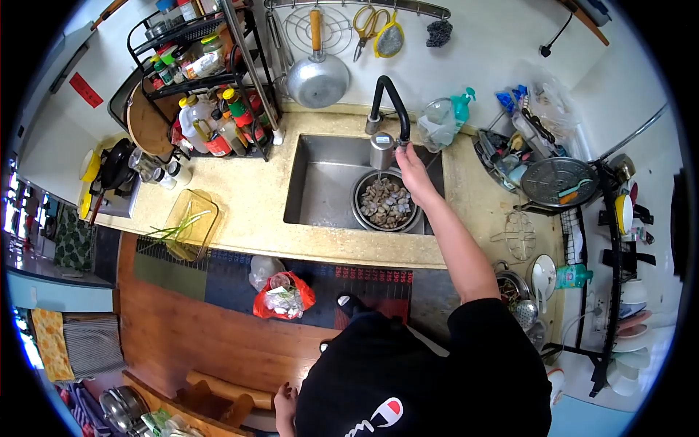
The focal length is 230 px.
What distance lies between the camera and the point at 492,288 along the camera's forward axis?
0.349 m

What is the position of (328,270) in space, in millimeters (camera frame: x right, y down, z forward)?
(-124, 297, 1464)

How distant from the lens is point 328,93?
605 mm

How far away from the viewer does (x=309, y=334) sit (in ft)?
4.387

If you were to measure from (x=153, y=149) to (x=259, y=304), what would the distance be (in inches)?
33.28

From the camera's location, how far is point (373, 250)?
0.708 meters

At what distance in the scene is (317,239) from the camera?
0.705m

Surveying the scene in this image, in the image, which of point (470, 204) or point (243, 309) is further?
point (243, 309)

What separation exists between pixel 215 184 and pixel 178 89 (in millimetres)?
394

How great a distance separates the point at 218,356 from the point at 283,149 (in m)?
1.466

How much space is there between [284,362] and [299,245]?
3.596ft

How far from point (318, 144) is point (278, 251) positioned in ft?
1.528

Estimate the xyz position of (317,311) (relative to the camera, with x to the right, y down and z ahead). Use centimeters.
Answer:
(-19.7, 56.1, 139.1)

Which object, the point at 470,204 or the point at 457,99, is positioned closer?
the point at 457,99

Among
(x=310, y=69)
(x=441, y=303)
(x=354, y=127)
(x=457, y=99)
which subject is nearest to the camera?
(x=310, y=69)

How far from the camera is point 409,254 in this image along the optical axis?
0.707m

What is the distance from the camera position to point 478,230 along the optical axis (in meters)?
0.723

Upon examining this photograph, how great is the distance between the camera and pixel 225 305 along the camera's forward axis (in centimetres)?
133.1

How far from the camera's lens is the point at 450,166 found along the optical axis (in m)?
0.789

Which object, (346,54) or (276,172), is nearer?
(346,54)

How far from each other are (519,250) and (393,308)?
3.259ft

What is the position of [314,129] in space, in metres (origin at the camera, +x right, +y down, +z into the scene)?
(-0.125, -0.368, 0.794)

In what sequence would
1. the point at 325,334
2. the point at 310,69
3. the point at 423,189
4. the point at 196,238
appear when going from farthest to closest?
the point at 325,334
the point at 196,238
the point at 310,69
the point at 423,189
